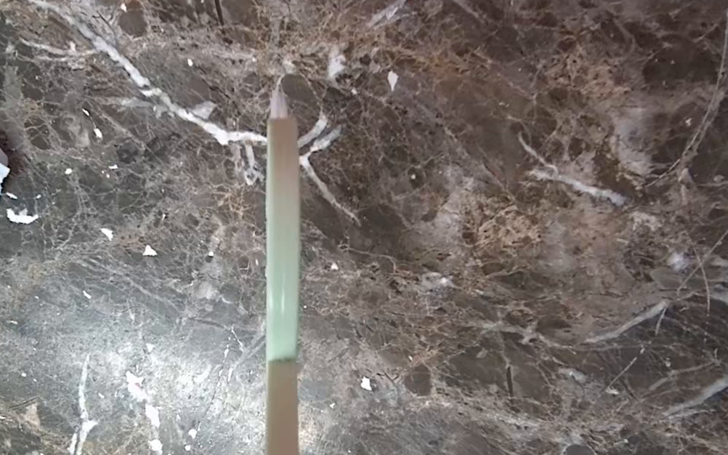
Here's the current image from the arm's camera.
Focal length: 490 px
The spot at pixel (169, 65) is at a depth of 26.9 centimeters.
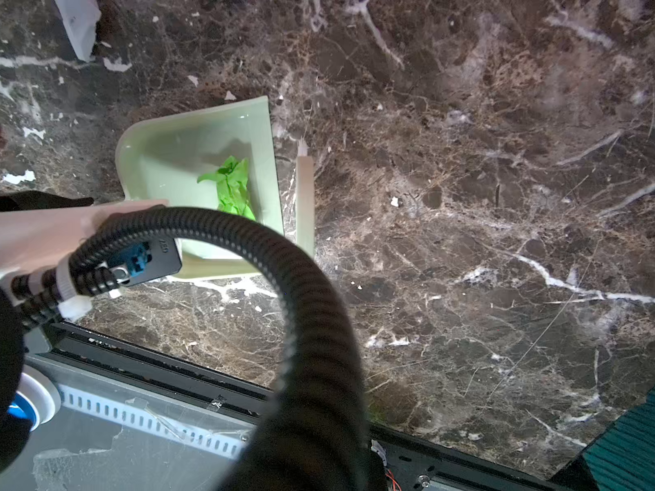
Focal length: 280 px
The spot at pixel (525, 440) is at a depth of 33.2 centimeters.
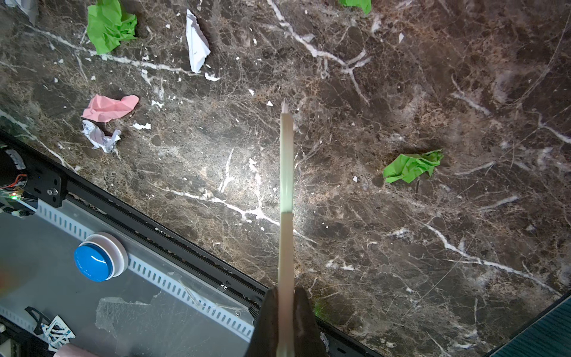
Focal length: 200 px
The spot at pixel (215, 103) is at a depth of 27.9 centimeters.
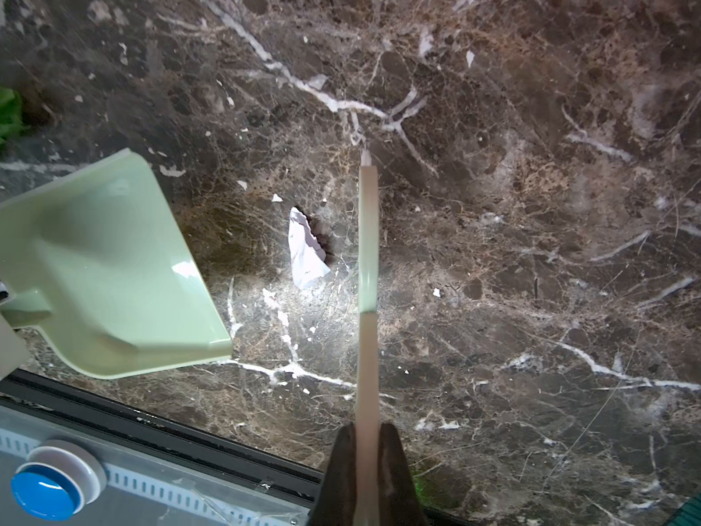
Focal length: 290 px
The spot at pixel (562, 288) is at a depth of 23.0 centimeters.
